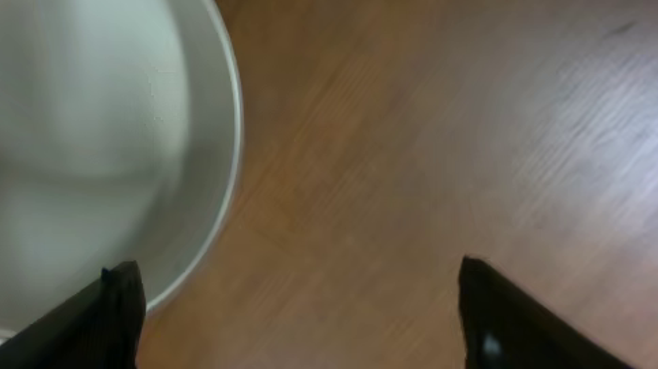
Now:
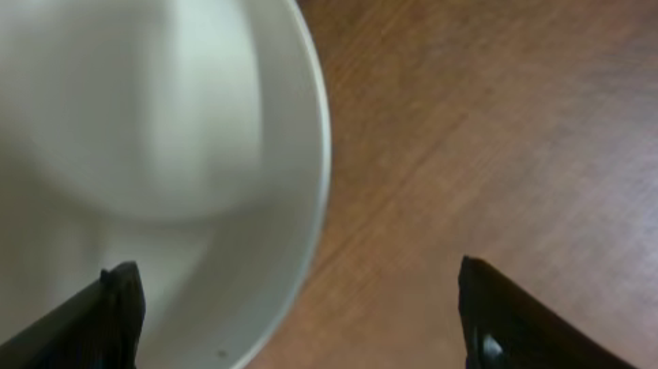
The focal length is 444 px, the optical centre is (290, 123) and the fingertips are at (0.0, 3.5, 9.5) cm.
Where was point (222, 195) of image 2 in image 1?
[153, 154]
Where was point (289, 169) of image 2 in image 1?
[211, 126]
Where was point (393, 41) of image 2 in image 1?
[286, 5]
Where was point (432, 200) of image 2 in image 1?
[330, 127]
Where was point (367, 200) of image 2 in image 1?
[280, 133]
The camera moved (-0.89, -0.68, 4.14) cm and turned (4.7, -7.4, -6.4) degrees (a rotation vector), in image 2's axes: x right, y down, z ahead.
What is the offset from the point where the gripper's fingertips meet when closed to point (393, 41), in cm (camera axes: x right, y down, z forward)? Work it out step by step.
Same point in image 1: (286, 5)
Lens distortion: small
Corrected for the turn = (286, 5) rotated by (-4.7, 7.4, 6.4) degrees = (354, 46)
Shift in x = 354 − 393 = -39 px
Pixels from centre = 354 − 290 = 64 px
Depth = (focal length × move right − pixels from centre × move ahead) ÷ shift = (444 × (-0.89) − 64 × 4.14) ÷ (-39) = (-395.16 − 264.96) ÷ (-39) = -660.12 ÷ (-39) = 16.9 cm
Right of the camera = (x − centre x) × depth ÷ focal length = (393 − 290) × 16.9 ÷ 444 = 3.9 cm
Down from the camera = (y − centre y) × depth ÷ focal length = (41 − 123) × 16.9 ÷ 444 = -3.1 cm
From the fingertips = (right, down, depth) − fingertips = (3.9, -3.1, 16.9) − (0.0, 3.5, 9.5) = (3.9, -6.6, 7.4) cm
Is that point where the fingertips would close? no
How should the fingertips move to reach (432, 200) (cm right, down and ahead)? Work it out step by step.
Same point in image 1: (330, 127)
Lens distortion: small
Corrected for the turn = (330, 127) rotated by (-4.7, 7.4, 6.4) degrees = (386, 172)
Shift in x = 386 − 432 = -46 px
Pixels from centre = 386 − 290 = 96 px
Depth = (focal length × move right − pixels from centre × move ahead) ÷ shift = (444 × (-0.89) − 96 × 4.14) ÷ (-46) = (-395.16 − 397.44) ÷ (-46) = -792.6 ÷ (-46) = 17.2 cm
Right of the camera = (x − centre x) × depth ÷ focal length = (432 − 290) × 17.2 ÷ 444 = 5.5 cm
Down from the camera = (y − centre y) × depth ÷ focal length = (200 − 123) × 17.2 ÷ 444 = 3.0 cm
From the fingertips = (right, down, depth) − fingertips = (5.5, 3.0, 17.2) − (0.0, 3.5, 9.5) = (5.5, -0.5, 7.7) cm
Is that point where the fingertips would close? no
